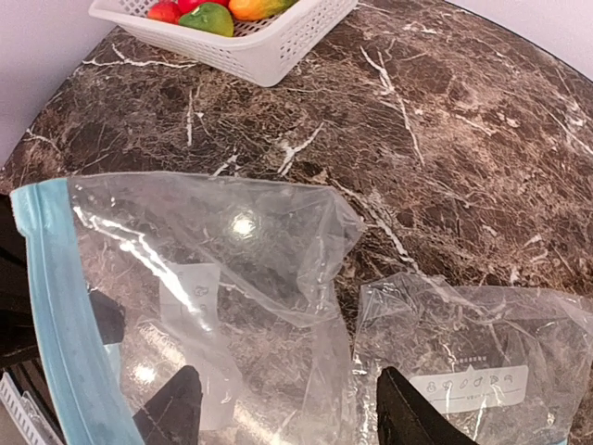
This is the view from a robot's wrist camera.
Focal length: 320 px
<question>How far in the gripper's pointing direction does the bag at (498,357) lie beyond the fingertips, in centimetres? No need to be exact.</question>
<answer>8</answer>
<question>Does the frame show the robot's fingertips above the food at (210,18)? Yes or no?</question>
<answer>No.</answer>
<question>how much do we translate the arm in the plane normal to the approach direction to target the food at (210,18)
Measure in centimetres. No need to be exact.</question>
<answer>9 to the left, 17 up</answer>
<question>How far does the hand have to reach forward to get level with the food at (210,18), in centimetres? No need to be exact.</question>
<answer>32</answer>
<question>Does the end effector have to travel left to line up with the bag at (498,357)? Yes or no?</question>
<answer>No.</answer>
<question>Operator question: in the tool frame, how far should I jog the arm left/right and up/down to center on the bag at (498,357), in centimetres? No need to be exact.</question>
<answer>18 to the right, 10 down</answer>
